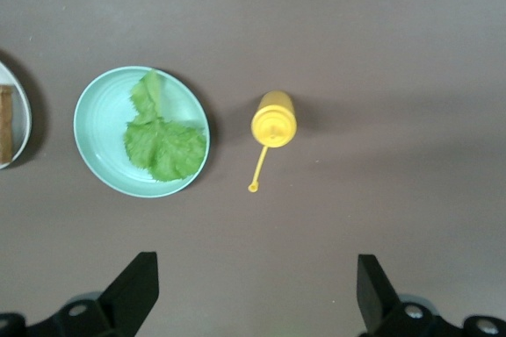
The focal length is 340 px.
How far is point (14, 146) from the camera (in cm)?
51.5
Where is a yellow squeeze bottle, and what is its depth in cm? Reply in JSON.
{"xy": [274, 123], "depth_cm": 36.1}
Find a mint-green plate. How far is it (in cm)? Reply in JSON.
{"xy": [104, 111], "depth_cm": 50.6}
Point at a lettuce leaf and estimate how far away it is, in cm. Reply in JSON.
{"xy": [164, 147], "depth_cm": 50.9}
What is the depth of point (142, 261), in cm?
13.7
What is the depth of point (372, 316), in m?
0.12
